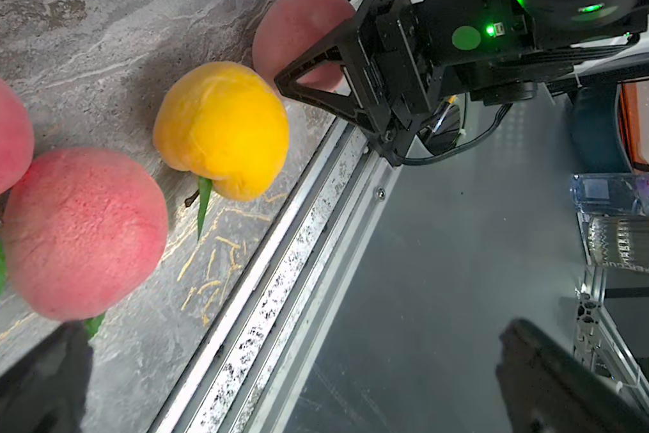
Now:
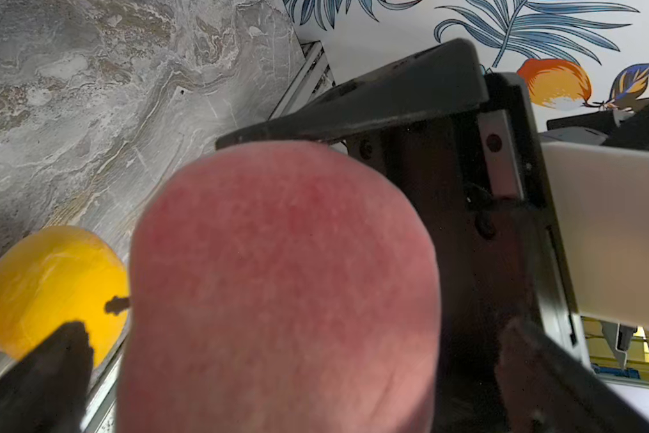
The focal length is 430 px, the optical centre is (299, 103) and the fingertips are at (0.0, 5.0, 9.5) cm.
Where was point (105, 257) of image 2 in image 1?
[259, 83]
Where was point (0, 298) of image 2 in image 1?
[172, 116]
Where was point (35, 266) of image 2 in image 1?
[196, 88]
